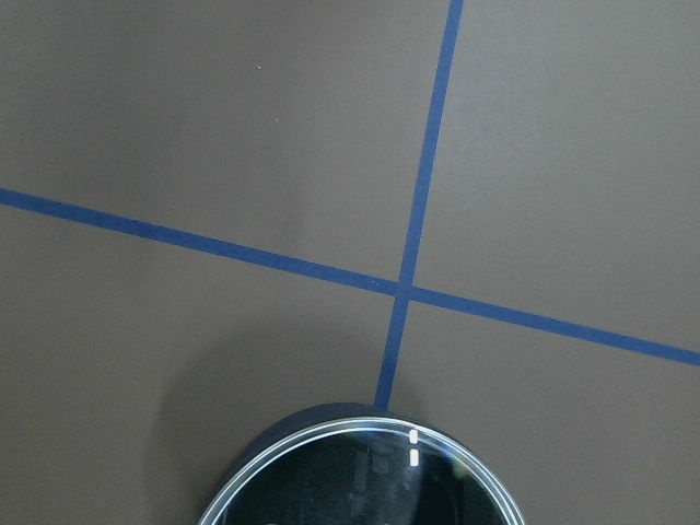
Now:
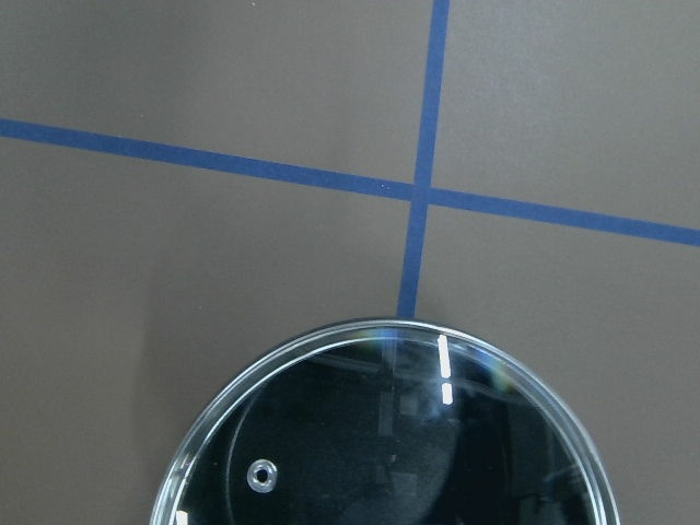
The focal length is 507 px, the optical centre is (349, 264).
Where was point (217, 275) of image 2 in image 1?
[227, 348]
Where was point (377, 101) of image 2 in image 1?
[374, 210]
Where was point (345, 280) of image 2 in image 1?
[335, 360]
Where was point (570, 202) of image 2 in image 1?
[524, 307]
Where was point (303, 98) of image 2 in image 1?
[312, 203]
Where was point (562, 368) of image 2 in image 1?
[508, 445]
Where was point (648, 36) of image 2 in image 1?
[597, 173]
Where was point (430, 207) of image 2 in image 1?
[411, 303]
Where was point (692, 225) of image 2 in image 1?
[621, 332]
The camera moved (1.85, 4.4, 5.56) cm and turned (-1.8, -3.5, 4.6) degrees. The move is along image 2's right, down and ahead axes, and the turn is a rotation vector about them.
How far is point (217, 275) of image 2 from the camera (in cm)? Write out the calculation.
Match in image 1: (227, 348)
Lens distortion: small
Corrected for the turn = (227, 348) rotated by (1.8, 3.5, -4.6) degrees = (266, 339)
Disparity in y = 339 − 275 = 64 px
Pixels from centre = 339 − 264 = 75 px
Depth = (focal length × move down − pixels from centre × move ahead) / disparity = (507 × 4.4 − 75 × 5.56) / 64 = (2230.8 − 417) / 64 = 1813.8 / 64 = 28.3 cm
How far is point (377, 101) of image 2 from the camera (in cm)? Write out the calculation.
Match in image 1: (374, 210)
Lens distortion: small
Corrected for the turn = (374, 210) rotated by (1.8, 3.5, -4.6) degrees = (400, 190)
Disparity in y = 190 − 101 = 89 px
Pixels from centre = 190 − 264 = -74 px
Depth = (focal length × move down − pixels from centre × move ahead) / disparity = (507 × 4.4 − (-74) × 5.56) / 89 = (2230.8 − (-411.44)) / 89 = 2642.24 / 89 = 29.7 cm
